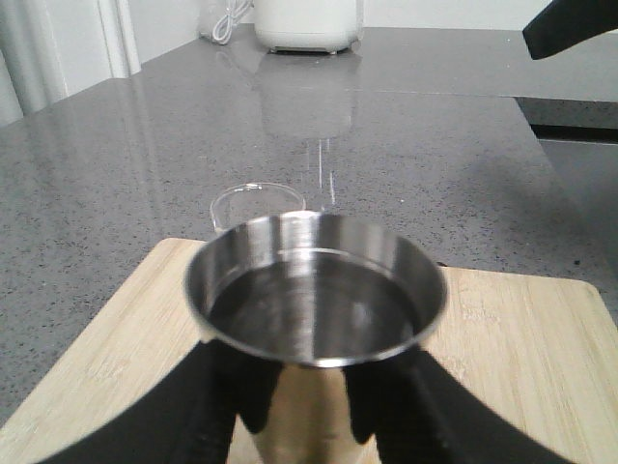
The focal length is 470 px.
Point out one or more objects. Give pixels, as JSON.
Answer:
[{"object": "mirror-steel hourglass jigger", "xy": [314, 301]}]

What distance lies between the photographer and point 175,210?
40.5 cm

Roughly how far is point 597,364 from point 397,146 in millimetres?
335

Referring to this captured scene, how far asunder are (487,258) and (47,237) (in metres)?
0.329

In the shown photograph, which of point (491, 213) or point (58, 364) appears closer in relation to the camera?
point (58, 364)

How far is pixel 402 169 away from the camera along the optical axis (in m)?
0.477

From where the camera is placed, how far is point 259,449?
0.092m

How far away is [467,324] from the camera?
0.258 m

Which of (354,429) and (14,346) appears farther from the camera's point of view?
(14,346)

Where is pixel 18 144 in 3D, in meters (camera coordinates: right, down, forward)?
(-0.322, -0.076, 0.533)

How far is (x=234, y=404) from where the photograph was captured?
9.8 cm

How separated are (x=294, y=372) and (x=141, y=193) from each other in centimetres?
39.5

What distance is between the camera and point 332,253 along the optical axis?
107 millimetres

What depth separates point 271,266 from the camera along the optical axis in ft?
0.349

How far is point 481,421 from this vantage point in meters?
0.073

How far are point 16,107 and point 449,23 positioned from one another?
1.005 meters

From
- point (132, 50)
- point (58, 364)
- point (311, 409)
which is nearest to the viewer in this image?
point (311, 409)

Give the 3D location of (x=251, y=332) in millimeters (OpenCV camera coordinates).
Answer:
(-13, 26, 105)
